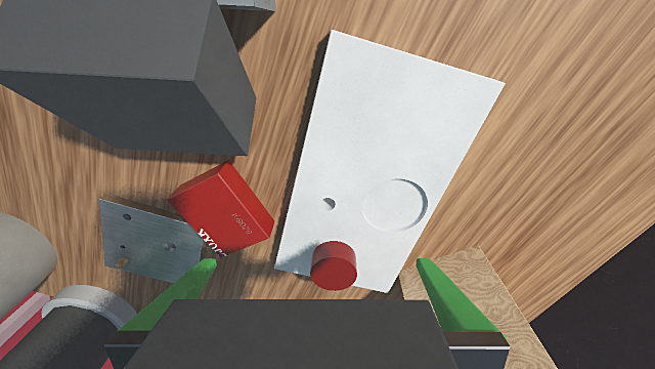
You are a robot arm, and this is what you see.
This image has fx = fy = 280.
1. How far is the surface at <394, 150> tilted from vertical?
90°.
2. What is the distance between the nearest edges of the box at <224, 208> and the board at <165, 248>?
0.005 m.
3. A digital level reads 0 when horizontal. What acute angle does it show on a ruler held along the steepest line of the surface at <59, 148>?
0°.
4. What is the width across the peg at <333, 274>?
0.039 m.
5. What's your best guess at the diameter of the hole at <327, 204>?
0.012 m.
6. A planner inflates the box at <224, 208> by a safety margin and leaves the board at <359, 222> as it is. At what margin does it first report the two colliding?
0.009 m.
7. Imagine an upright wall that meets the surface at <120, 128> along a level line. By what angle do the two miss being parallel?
46°.
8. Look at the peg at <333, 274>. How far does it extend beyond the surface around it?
0.019 m.
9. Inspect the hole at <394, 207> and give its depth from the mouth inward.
0.004 m.
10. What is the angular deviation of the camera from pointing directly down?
30°.
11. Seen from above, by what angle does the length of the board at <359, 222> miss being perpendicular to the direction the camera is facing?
75°.
